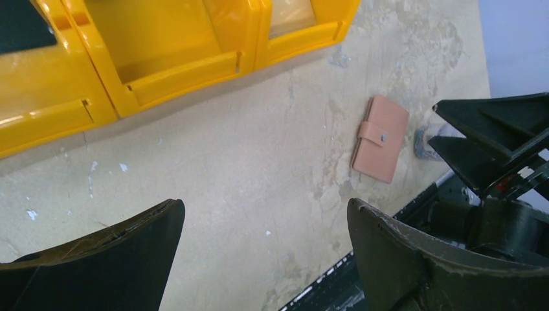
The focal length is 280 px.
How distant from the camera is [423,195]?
1.484 feet

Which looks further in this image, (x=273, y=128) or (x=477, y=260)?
(x=273, y=128)

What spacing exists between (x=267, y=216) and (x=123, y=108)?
0.183m

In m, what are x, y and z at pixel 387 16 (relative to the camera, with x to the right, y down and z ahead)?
(0.151, -0.196, 0.383)

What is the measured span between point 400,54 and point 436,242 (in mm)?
384

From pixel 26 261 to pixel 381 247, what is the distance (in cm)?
10.5

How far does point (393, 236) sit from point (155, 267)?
0.093 meters

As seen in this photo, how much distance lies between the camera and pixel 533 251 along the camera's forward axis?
0.325 metres

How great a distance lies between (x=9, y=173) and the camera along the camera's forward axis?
20.4 centimetres

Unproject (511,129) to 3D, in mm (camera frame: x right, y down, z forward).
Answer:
(190, -24, 225)

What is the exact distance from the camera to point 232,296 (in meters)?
0.303

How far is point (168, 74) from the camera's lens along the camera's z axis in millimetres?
211

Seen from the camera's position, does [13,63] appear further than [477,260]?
Yes

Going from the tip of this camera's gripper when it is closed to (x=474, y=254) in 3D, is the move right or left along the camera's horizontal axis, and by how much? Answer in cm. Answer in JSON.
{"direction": "right", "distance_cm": 6.2}

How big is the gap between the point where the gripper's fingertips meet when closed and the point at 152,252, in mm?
59

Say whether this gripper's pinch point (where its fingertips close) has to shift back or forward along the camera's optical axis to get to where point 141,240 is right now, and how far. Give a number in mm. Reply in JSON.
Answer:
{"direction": "back", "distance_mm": 47}

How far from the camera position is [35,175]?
211 millimetres

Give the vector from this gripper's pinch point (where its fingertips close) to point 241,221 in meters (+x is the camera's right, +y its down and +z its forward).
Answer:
(-0.033, 0.043, 0.152)

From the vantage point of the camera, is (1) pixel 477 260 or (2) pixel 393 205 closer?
(1) pixel 477 260

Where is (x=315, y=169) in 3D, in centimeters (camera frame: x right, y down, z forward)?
(4.5, 1.4, 34.4)

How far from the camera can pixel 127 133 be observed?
0.786 feet

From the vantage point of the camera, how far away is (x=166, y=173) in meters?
0.259

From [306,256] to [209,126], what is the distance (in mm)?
200

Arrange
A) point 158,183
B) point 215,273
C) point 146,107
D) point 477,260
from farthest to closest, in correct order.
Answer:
point 215,273, point 158,183, point 146,107, point 477,260

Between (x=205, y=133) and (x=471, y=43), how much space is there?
0.504 m

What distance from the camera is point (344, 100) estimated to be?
357 millimetres

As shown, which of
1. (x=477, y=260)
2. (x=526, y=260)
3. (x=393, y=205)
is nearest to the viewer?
(x=477, y=260)
